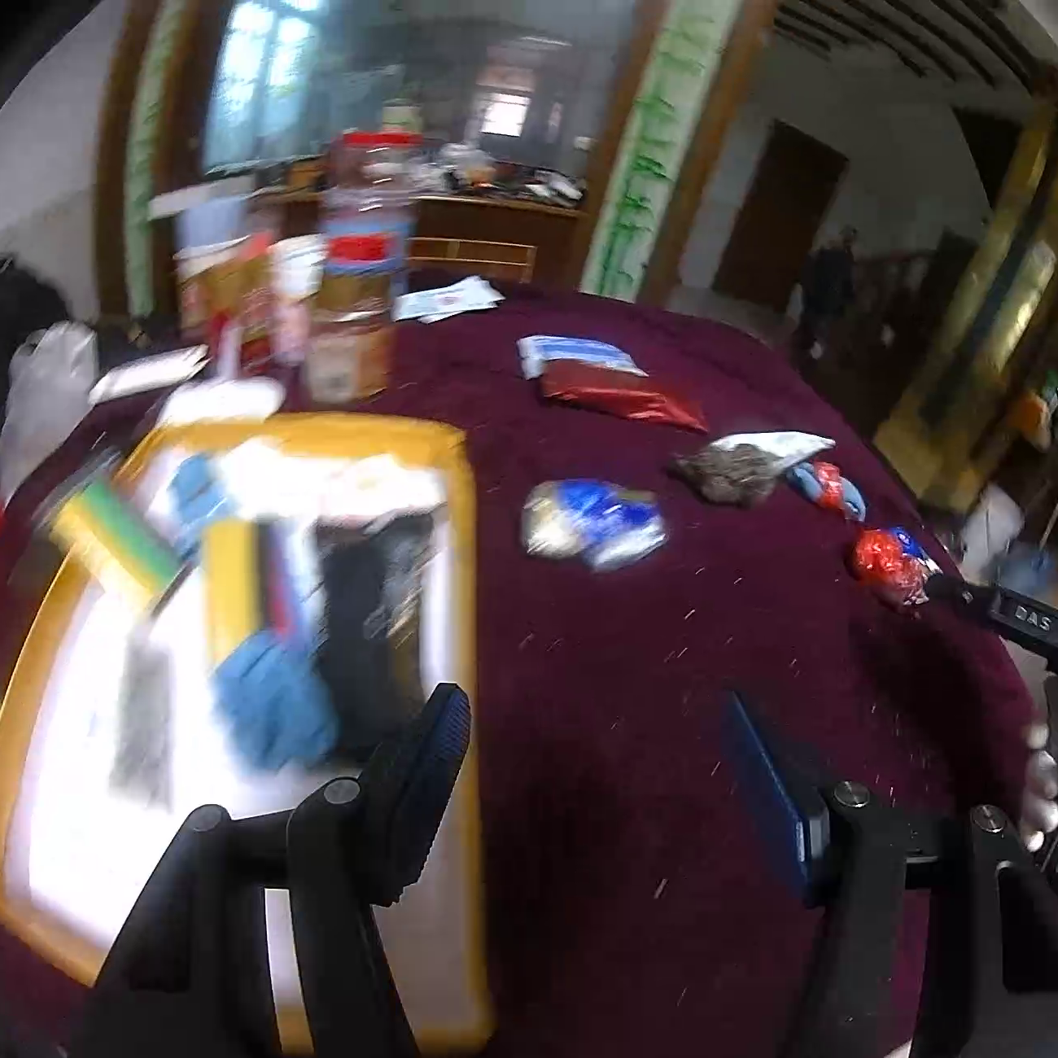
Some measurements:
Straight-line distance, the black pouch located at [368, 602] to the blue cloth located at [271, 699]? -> roughly 62 mm
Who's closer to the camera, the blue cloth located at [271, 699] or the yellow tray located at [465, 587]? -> the blue cloth
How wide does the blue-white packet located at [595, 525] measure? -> roughly 54 mm
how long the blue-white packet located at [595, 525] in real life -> roughly 95 mm
